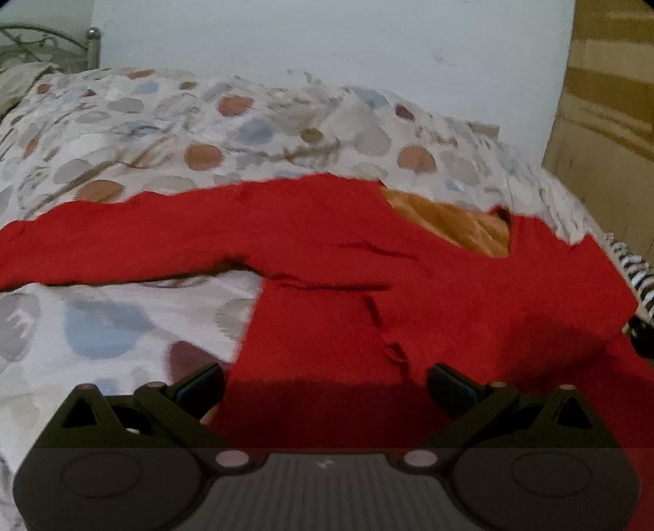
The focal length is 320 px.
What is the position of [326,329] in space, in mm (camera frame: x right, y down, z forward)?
(-1, 38, 192)

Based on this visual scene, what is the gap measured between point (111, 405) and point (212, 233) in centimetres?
19.5

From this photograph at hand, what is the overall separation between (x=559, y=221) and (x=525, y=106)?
107.8cm

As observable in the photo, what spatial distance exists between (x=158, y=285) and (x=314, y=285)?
4.62 inches

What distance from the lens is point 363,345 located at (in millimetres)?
182

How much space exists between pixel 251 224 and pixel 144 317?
12.3cm

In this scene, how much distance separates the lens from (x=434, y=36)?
3.415ft

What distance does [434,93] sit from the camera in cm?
117.8

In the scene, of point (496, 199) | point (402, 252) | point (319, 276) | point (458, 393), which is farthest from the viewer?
point (496, 199)

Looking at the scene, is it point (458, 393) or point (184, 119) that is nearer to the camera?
point (458, 393)

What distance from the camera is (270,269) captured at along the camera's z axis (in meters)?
0.231

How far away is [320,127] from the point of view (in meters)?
0.477

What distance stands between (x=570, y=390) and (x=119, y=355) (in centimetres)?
22.3

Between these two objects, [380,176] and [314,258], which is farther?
[380,176]

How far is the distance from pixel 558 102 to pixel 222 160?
5.031 ft

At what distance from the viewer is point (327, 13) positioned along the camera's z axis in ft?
3.401

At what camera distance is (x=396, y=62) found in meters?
1.129

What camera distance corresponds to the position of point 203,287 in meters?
0.226

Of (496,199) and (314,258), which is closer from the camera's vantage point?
(314,258)

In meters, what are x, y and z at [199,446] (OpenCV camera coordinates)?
(-0.030, 0.042, 0.062)

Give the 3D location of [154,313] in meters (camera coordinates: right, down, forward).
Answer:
(-0.115, 0.031, 0.191)

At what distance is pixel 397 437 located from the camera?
0.140 metres

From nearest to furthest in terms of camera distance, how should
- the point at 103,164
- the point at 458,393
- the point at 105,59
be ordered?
the point at 458,393 < the point at 103,164 < the point at 105,59
